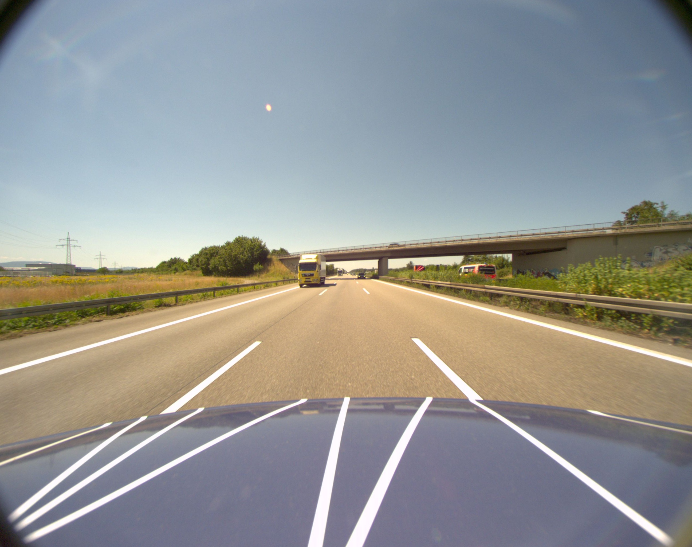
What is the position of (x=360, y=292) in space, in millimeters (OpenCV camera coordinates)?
(1059, 1303, 19517)

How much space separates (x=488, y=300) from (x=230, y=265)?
6452 centimetres

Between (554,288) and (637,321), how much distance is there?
3444 millimetres

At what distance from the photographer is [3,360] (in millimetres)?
5259

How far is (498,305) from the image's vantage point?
10.5m

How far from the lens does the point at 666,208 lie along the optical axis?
34075mm

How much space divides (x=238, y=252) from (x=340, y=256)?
91.4 feet

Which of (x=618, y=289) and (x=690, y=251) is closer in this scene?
(x=618, y=289)

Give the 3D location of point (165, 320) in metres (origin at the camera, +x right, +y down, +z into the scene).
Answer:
(-7.13, 1.74, 9.53)

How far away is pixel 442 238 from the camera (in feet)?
136

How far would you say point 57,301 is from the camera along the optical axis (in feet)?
47.6

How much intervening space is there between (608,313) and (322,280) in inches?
1126

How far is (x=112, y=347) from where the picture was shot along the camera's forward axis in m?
6.28

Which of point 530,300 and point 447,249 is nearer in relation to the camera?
point 530,300

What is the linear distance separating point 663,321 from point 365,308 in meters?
8.30

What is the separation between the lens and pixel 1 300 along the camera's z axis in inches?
489

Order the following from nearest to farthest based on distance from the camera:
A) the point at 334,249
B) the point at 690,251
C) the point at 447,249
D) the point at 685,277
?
the point at 685,277 < the point at 690,251 < the point at 447,249 < the point at 334,249

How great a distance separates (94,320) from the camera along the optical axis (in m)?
9.64

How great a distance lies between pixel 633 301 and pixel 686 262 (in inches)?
1139

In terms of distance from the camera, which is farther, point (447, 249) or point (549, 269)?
point (447, 249)

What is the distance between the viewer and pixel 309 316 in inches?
368

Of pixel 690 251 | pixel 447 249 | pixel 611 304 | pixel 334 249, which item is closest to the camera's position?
pixel 611 304

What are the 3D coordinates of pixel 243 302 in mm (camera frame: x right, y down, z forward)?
(-6535, 1619, 15211)
